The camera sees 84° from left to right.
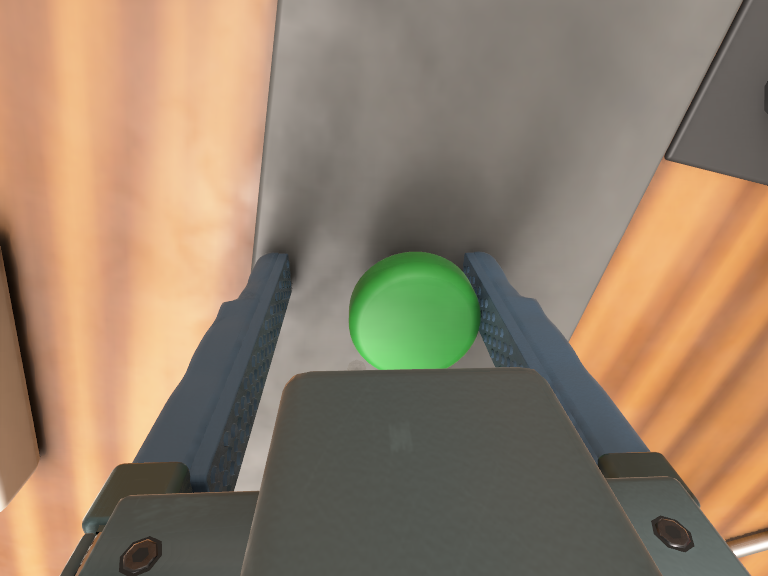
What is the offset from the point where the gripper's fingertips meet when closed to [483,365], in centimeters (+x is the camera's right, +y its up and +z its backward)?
(4.8, -4.1, -2.5)

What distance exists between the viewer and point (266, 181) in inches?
5.91

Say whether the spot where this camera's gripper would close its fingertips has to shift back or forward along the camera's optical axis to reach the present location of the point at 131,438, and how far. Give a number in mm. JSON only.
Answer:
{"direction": "forward", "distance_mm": 44}

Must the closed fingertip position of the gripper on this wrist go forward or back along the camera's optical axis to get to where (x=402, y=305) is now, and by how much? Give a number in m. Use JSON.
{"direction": "back", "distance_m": 0.034}

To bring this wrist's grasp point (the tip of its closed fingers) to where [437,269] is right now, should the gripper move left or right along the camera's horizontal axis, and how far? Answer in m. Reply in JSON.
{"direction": "right", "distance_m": 0.019}

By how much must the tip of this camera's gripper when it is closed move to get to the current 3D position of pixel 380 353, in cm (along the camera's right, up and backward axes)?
(0.2, -2.8, 2.6)

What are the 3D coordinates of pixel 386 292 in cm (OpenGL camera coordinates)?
(0.1, -0.1, -13.2)

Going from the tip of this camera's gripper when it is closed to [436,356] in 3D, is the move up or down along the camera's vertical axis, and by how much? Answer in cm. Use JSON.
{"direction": "down", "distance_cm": 2.9}

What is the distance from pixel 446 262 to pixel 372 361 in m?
0.04

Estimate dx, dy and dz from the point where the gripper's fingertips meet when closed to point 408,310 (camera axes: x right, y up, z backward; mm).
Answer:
(10, -13, 33)

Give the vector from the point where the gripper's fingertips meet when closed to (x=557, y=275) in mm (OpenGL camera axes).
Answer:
(73, -1, -5)

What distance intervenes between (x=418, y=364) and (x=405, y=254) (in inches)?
1.49

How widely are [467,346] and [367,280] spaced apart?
0.04 meters

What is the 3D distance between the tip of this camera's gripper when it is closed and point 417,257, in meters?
0.04

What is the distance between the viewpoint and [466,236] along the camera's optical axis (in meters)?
0.16

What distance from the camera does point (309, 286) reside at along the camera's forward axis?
17.0 cm

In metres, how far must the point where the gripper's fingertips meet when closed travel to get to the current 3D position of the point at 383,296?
0.04

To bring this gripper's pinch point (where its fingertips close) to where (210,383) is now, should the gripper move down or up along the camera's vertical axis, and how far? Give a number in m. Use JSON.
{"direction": "down", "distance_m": 0.027}

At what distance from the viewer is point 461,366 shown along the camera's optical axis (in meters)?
0.19

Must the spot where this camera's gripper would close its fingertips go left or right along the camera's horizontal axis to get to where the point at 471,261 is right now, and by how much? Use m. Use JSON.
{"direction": "right", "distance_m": 0.035}
